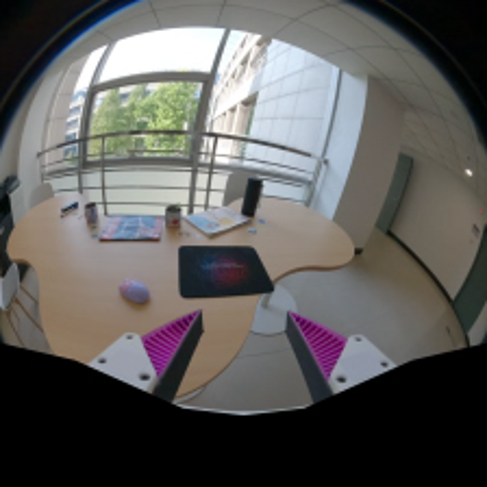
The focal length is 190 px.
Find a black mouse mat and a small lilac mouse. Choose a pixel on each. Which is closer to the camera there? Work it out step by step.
Black mouse mat: at (225, 270), depth ≈ 62.9 cm
Small lilac mouse: at (135, 290), depth ≈ 43.5 cm
Compare the depths: 43.5 < 62.9
Closer: small lilac mouse
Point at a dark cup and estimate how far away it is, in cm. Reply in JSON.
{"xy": [172, 216], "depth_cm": 74.4}
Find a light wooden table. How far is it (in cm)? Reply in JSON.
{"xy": [88, 279], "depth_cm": 43.9}
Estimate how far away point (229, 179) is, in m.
1.647
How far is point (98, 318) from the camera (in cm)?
35.3
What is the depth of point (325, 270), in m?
0.779
